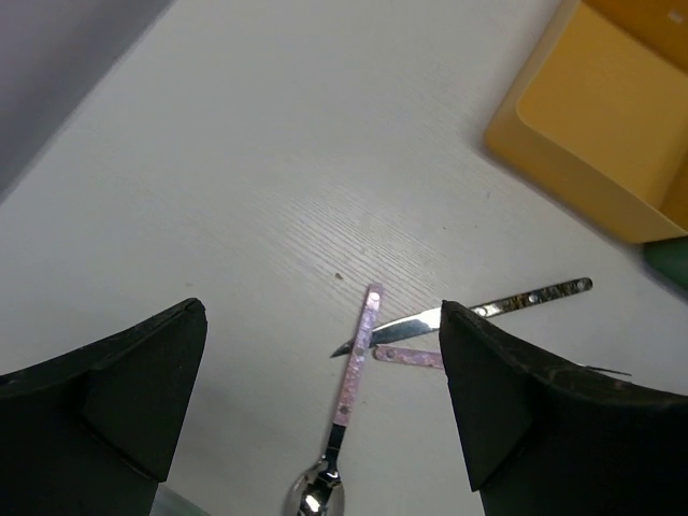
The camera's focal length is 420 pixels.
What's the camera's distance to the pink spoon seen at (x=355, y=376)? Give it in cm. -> 34.1
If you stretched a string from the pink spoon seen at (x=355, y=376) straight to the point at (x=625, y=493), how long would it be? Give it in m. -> 0.291
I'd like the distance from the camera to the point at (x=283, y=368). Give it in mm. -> 337
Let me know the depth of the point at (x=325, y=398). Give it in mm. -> 338
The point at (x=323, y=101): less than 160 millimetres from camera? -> no
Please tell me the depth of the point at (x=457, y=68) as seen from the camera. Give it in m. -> 0.389
